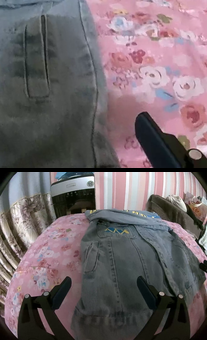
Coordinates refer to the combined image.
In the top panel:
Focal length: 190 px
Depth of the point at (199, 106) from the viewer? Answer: 18.1 centimetres
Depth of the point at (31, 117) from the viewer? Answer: 13.6 centimetres
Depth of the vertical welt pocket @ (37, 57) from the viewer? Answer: 16.9 centimetres
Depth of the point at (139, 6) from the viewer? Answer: 32.0 centimetres
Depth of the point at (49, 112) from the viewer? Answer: 14.0 centimetres
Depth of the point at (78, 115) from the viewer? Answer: 14.0 centimetres
